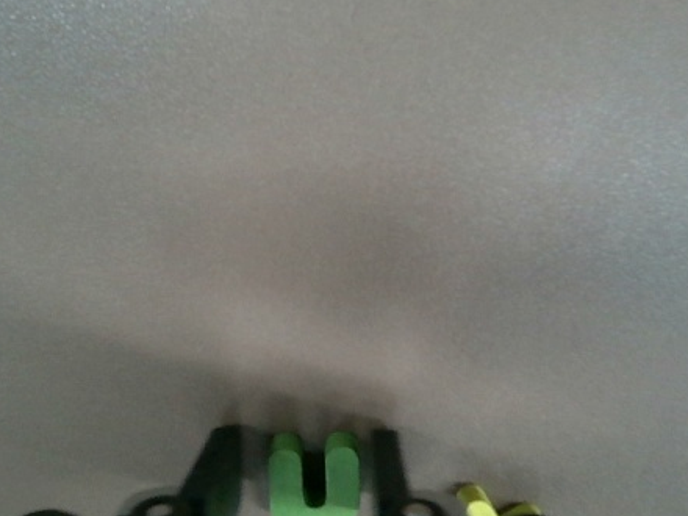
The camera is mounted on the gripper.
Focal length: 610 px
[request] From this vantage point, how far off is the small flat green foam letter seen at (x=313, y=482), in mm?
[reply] 157 mm
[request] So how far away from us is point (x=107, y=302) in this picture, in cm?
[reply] 14.8 cm
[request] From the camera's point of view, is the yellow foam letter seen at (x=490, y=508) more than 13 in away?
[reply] no
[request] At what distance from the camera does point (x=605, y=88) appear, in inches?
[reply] 5.5 in
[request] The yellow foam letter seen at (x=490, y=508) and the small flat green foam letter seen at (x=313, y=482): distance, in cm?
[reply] 4.6 cm
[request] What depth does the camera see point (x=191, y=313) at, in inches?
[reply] 5.9 in
